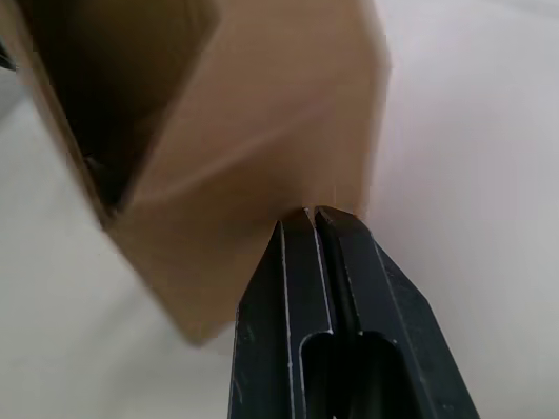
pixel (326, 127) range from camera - 3 inches
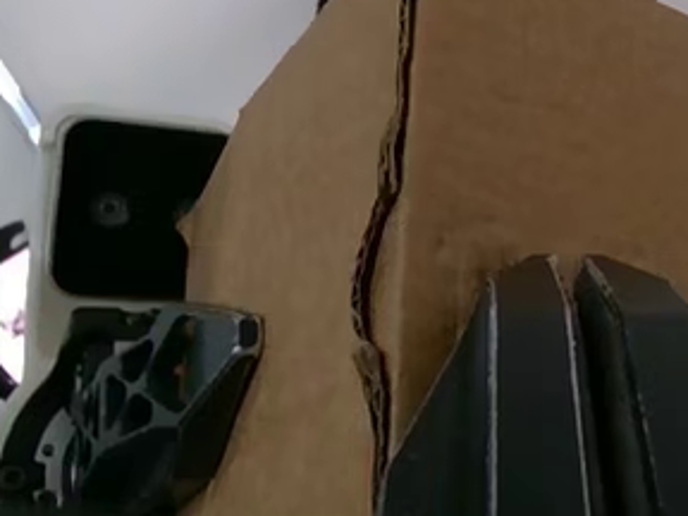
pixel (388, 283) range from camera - 4 inches
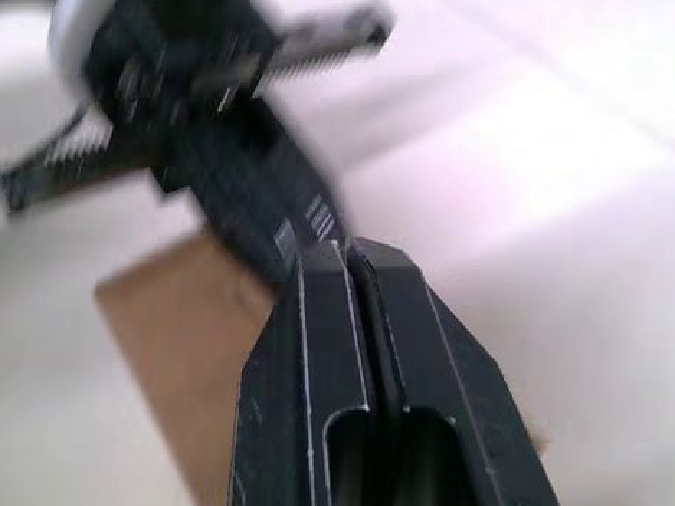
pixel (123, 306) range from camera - 6 inches
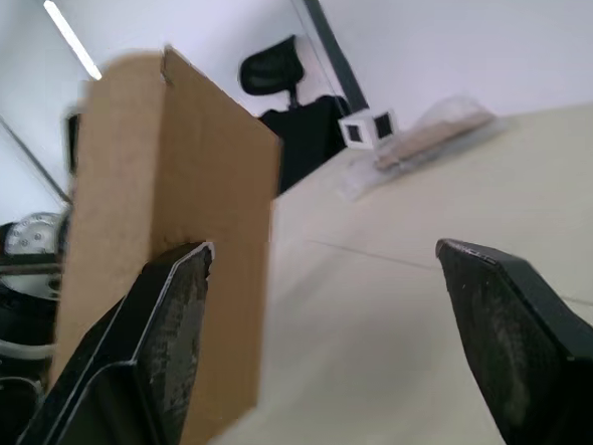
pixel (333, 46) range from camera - 41 inches
